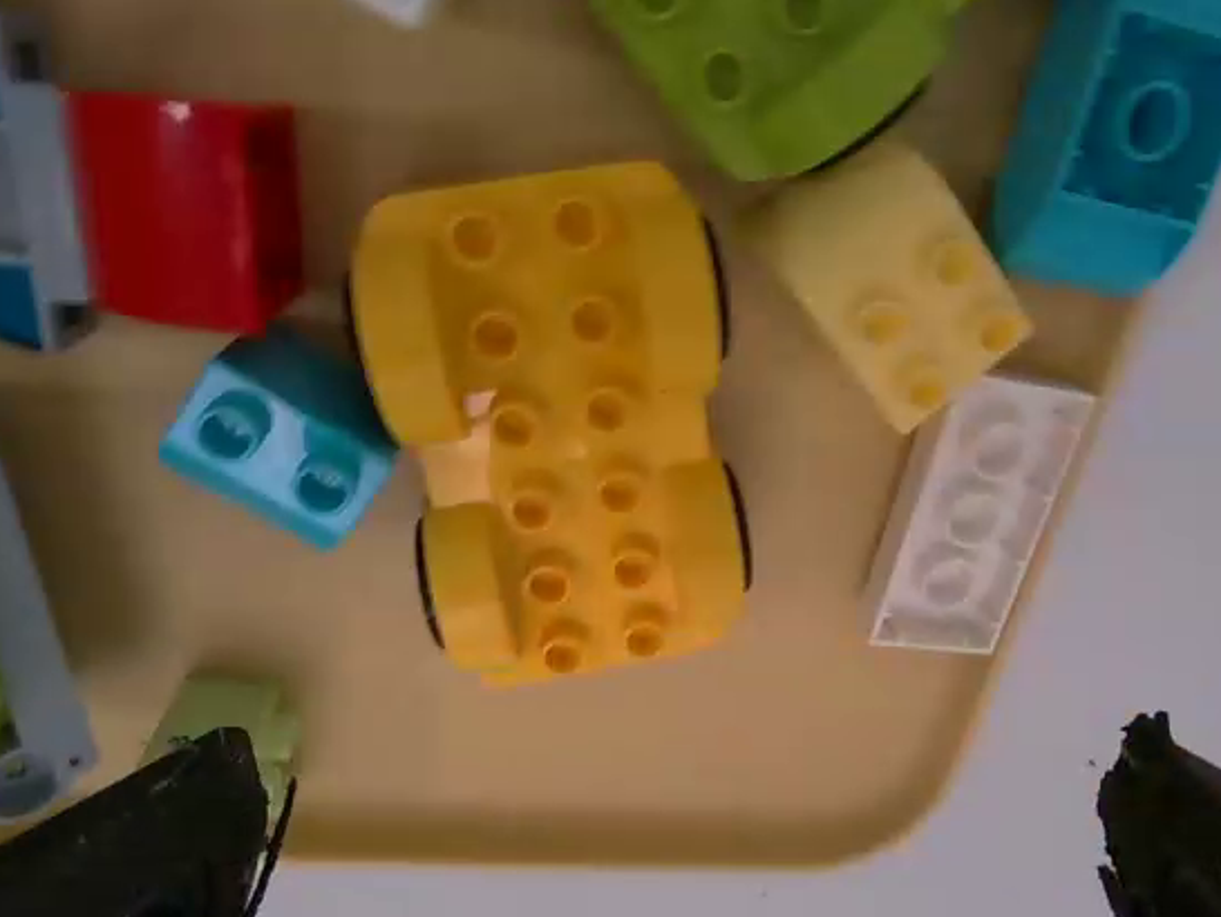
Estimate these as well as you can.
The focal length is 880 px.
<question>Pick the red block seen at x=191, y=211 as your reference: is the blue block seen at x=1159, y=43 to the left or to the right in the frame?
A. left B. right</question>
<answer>B.</answer>
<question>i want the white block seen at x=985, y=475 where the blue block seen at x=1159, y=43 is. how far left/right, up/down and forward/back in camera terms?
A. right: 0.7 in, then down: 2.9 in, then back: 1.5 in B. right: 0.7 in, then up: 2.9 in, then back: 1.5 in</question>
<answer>B.</answer>
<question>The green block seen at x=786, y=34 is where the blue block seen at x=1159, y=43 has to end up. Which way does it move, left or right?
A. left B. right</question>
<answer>A.</answer>
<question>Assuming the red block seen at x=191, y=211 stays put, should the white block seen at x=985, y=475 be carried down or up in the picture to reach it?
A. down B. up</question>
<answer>B.</answer>
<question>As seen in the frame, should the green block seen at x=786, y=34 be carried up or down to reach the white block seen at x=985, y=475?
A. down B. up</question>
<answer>A.</answer>
